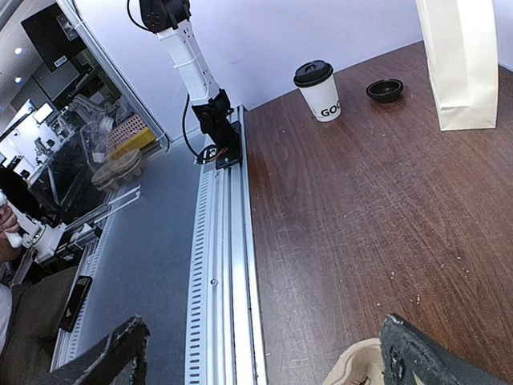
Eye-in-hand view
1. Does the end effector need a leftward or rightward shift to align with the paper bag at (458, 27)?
Right, that's it.
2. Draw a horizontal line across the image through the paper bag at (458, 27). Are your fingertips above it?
No.
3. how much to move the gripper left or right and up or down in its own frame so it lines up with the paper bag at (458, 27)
Shift 11.2 inches to the right and 7.6 inches up.
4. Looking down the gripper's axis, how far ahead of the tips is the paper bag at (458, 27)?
Close to 11.0 inches.
